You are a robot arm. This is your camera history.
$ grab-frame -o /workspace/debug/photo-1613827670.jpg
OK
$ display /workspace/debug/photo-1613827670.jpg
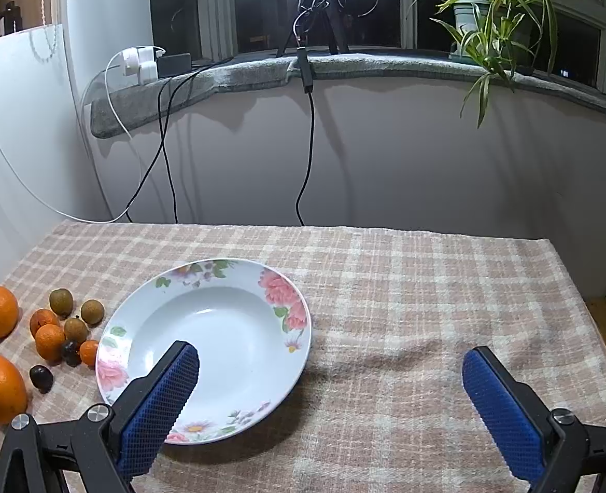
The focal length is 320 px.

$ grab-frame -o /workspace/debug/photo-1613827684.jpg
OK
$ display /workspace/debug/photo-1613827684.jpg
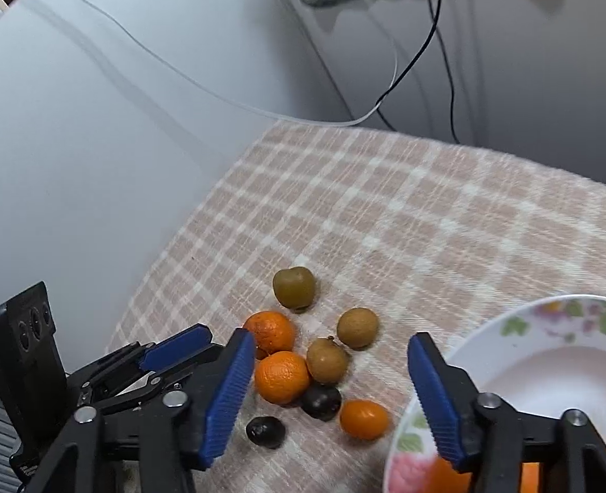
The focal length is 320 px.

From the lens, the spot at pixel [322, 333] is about 22 cm away.
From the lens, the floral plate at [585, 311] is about 11 cm away.
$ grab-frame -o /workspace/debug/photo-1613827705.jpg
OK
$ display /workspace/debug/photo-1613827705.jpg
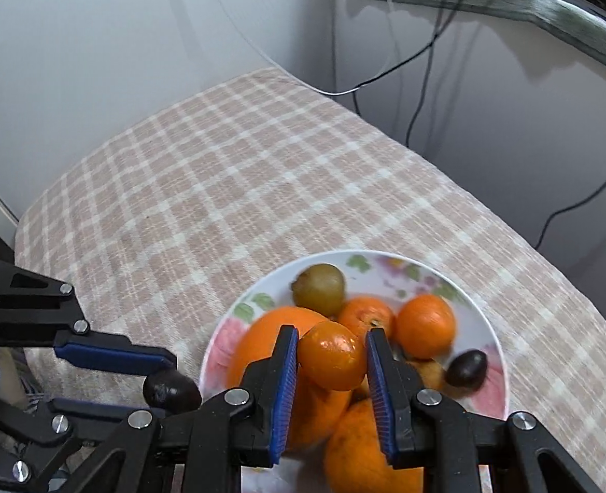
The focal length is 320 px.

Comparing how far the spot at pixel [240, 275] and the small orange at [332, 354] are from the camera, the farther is the spot at pixel [240, 275].
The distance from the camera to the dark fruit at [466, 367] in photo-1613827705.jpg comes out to 15 cm.
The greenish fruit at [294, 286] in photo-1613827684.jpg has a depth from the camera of 23 cm.
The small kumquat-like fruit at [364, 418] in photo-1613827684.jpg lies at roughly 16 cm from the camera.
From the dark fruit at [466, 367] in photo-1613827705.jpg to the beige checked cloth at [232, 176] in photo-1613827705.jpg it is 27 cm.
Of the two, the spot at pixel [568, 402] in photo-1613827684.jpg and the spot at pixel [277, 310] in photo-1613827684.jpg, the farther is the spot at pixel [277, 310] in photo-1613827684.jpg.
